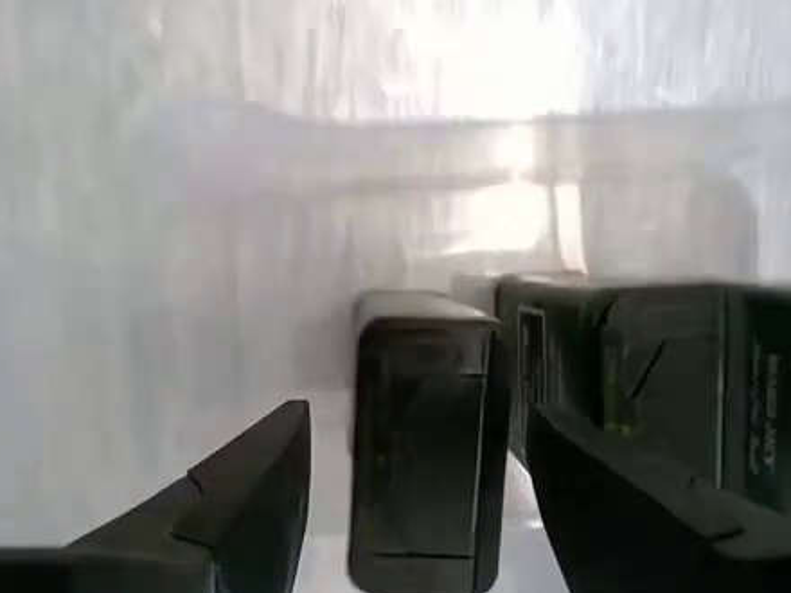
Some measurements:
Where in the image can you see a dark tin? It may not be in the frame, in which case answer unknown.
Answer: column 423, row 441
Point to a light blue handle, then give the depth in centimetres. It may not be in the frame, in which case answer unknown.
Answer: unknown
